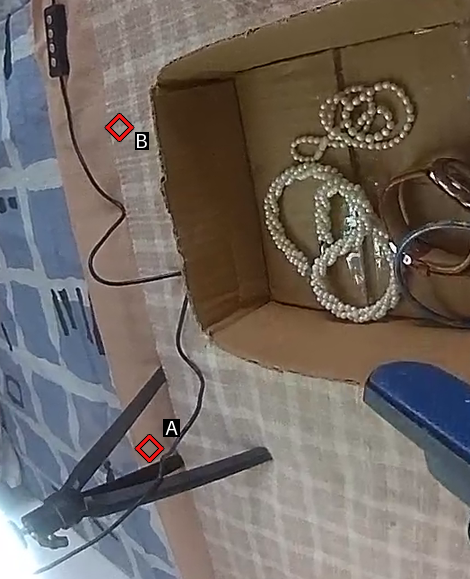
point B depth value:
44.2 cm
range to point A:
59.9 cm
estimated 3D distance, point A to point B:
35.2 cm
